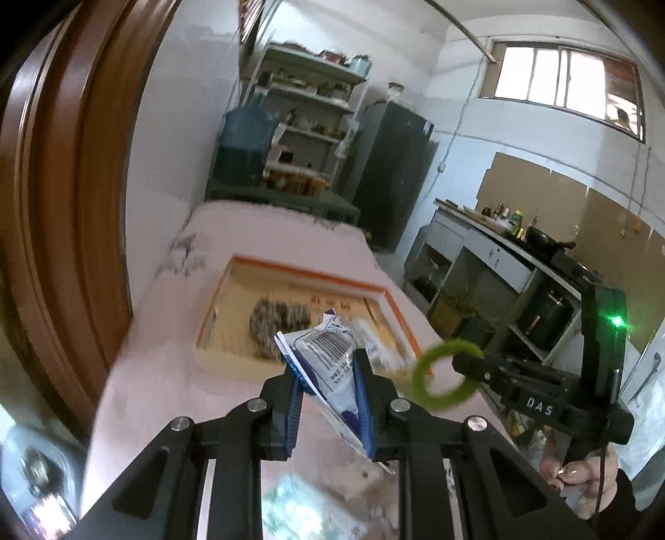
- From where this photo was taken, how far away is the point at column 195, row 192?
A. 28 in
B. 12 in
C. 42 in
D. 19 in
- A. 28 in
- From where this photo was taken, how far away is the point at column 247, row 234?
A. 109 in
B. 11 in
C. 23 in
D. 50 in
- C. 23 in
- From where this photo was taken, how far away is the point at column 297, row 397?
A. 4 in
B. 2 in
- A. 4 in
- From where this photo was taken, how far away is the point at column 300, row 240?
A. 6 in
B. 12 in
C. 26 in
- C. 26 in
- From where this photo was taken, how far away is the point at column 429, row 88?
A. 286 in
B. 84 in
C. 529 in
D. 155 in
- B. 84 in
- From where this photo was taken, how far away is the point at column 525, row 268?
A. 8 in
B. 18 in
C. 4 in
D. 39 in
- D. 39 in
